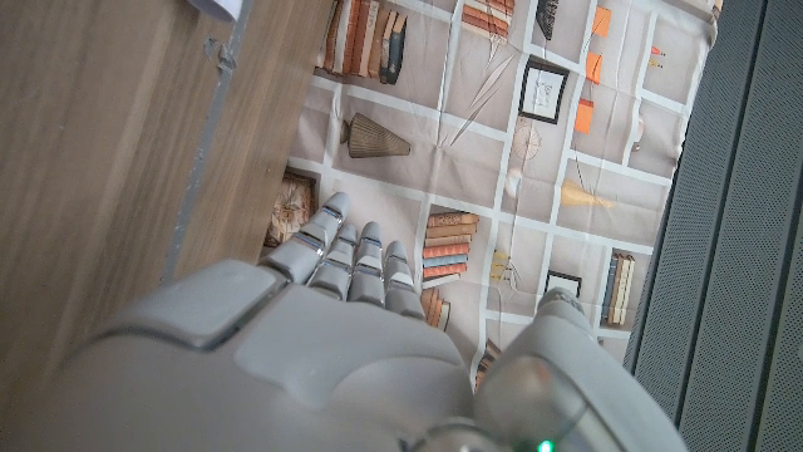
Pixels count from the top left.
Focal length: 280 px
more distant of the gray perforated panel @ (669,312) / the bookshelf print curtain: gray perforated panel
